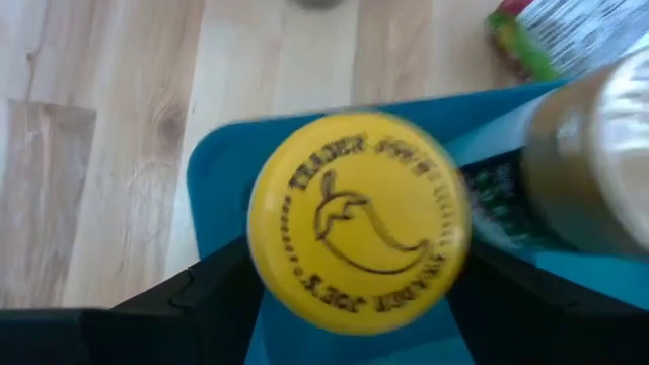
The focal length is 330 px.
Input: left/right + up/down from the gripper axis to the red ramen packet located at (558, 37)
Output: right by 11.4 cm, then up by 7.1 cm
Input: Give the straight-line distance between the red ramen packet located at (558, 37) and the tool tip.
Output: about 16.4 cm
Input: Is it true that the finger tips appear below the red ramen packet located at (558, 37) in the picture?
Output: yes
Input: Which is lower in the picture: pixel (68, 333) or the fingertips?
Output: pixel (68, 333)
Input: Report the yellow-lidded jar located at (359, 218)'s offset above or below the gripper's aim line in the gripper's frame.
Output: up by 2.5 cm
